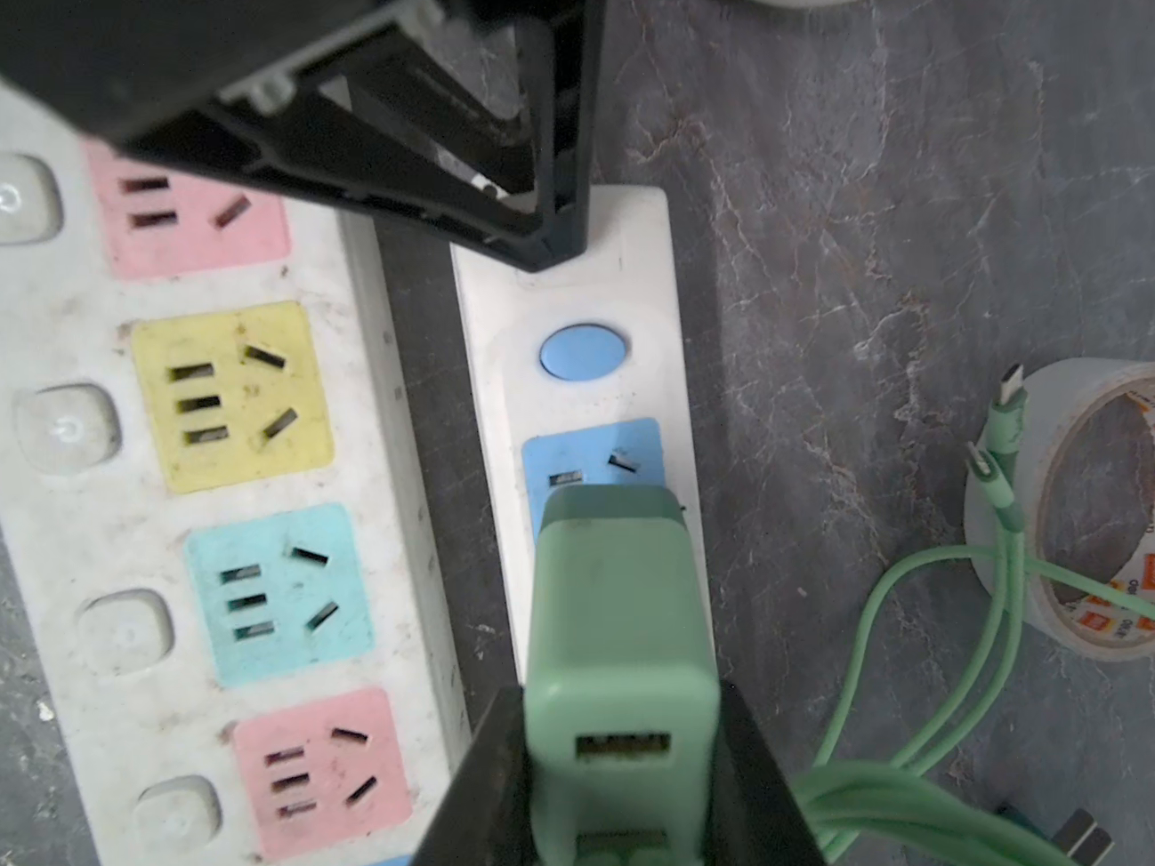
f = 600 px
**Question:** Give me the range from the camera to the mint green plug at column 625, row 660.
**Answer:** 8.3 centimetres

**Question:** How wide is the mint green plug at column 625, row 660 where the fingers would close on it?
**Answer:** 2.6 centimetres

